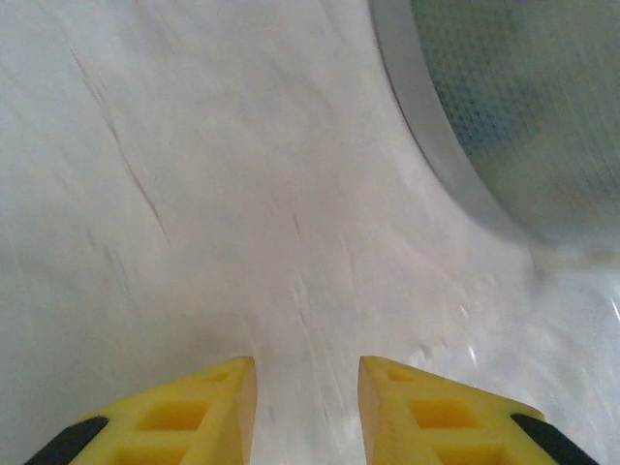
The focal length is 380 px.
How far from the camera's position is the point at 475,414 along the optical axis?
6.5cm

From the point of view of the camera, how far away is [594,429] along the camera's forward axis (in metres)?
0.216

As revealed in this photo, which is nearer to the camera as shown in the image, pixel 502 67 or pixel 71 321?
pixel 71 321

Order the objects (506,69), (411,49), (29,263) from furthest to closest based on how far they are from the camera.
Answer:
1. (411,49)
2. (506,69)
3. (29,263)

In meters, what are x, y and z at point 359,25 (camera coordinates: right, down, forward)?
(0.019, -0.073, 0.132)

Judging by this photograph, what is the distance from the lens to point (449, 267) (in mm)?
152

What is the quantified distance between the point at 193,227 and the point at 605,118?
108 millimetres

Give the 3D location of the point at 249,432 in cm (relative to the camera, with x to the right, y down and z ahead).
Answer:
(-1.2, 4.4, 8.4)

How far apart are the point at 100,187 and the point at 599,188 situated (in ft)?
0.449

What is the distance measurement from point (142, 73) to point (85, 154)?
2.5 cm

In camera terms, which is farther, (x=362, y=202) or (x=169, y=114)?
(x=362, y=202)

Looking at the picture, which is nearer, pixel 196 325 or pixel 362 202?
pixel 196 325

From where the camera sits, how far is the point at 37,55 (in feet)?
0.268

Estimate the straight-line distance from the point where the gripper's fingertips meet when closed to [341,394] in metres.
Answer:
0.035

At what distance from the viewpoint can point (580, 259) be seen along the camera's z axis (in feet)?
0.704

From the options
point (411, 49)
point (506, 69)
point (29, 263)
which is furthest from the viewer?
point (411, 49)

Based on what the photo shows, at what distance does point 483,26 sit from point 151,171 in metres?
0.097

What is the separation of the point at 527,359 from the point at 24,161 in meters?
0.210

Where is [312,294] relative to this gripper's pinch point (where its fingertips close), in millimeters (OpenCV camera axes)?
(2, -17, 24)

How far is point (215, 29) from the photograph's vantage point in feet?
0.340

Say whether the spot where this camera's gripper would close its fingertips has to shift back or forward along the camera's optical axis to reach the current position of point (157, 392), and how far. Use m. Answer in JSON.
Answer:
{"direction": "back", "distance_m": 0.021}

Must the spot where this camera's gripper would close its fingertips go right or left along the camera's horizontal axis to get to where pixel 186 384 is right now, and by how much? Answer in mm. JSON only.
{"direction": "left", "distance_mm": 24}

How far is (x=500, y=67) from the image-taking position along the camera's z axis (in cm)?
10.6

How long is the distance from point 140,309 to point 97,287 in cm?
1.1

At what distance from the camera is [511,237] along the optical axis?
17.1cm

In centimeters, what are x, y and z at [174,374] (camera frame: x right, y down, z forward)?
(-3.2, 3.5, 9.5)

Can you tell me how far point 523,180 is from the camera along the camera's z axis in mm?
127
